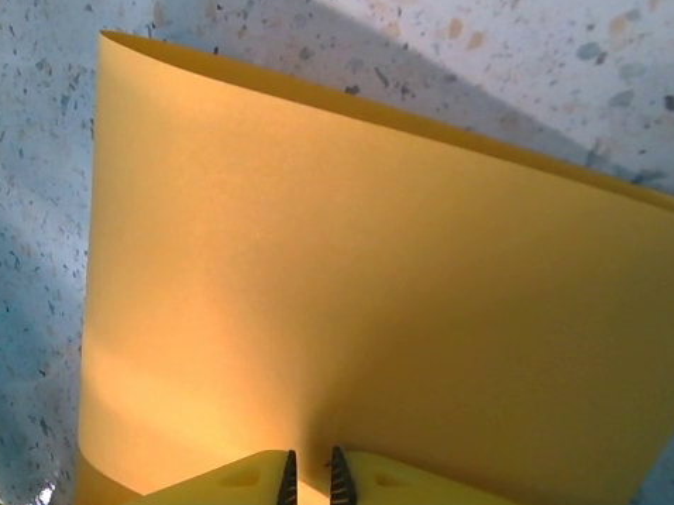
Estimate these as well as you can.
**Question:** Across and up/down, how far is the thin orange-yellow paper sheet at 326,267 from where the TCP is pointing? Measure in metres. Reply in plain English.
**Answer:** For the TCP to aim directly at the thin orange-yellow paper sheet, the required in-plane correction is 0.001 metres to the right and 0.036 metres up.

**Question:** Tell me the along-axis distance from the gripper's tips to the thin orange-yellow paper sheet. Measure in metres. Reply in plain English.
**Answer:** Ignoring sideways offset, the thin orange-yellow paper sheet is ahead of the fingertips along the gripper's pointing direction by 0.006 metres.

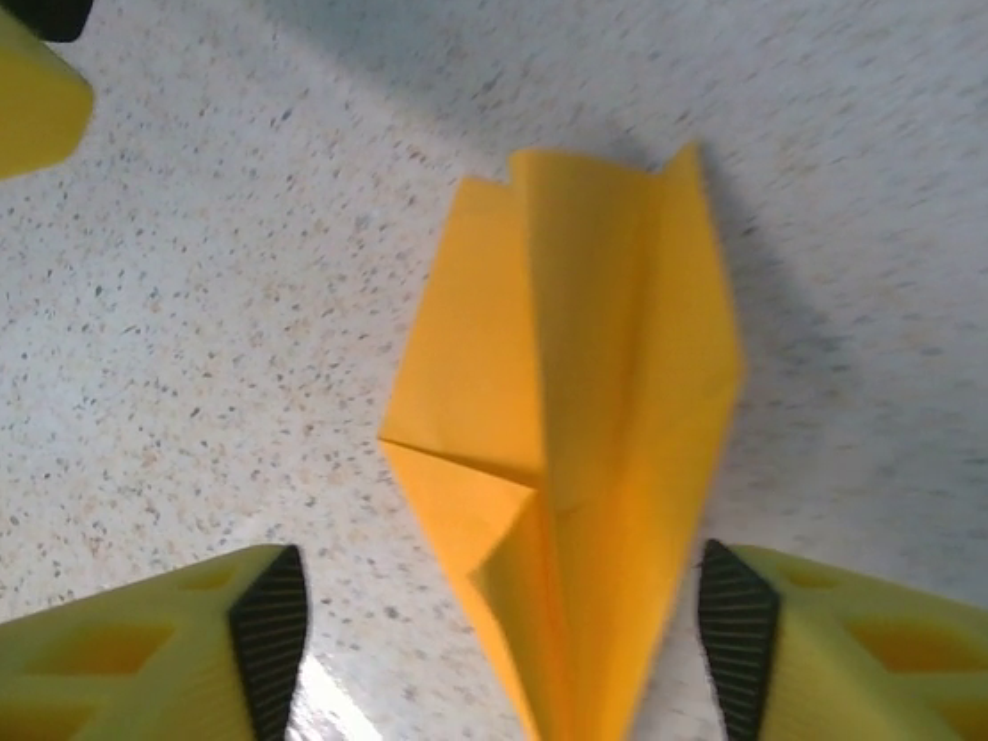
**Question:** Tell me the along-axis distance from the gripper's tips to the orange-yellow paper at 568,380. Measure in metres. Reply in plain English.
**Answer:** Ignoring sideways offset, the orange-yellow paper at 568,380 is ahead of the fingertips along the gripper's pointing direction by 0.105 metres.

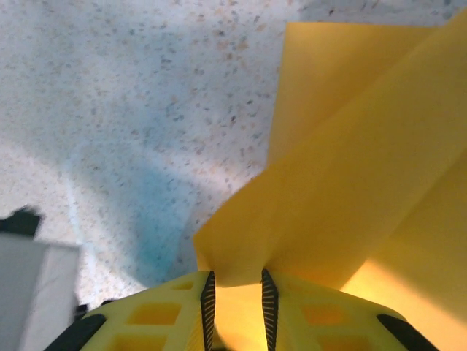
**Question:** Tell me the along-axis distance from the gripper's tips to the orange-yellow paper at 368,134. Measure in metres. Reply in plain English.
**Answer:** Ignoring sideways offset, the orange-yellow paper at 368,134 is ahead of the fingertips along the gripper's pointing direction by 0.012 metres.

